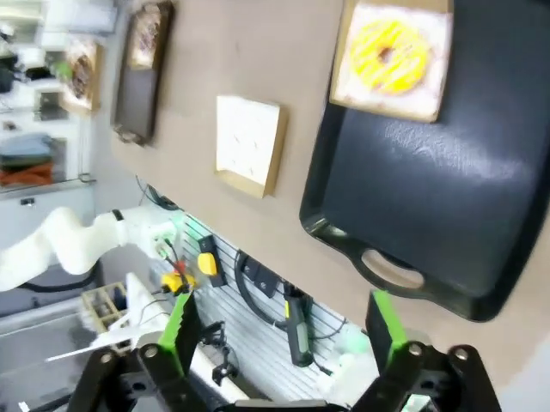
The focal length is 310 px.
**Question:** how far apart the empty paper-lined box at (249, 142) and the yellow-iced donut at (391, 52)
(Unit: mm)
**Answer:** 270 mm.

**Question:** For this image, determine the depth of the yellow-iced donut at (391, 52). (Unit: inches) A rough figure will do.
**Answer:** 11 in.

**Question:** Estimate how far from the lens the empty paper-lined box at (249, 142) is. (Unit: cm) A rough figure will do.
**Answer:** 49 cm.

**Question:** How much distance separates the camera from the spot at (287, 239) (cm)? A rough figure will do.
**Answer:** 49 cm.

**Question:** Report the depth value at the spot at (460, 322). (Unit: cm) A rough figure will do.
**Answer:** 32 cm.

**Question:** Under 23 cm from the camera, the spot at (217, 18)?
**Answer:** Nope.

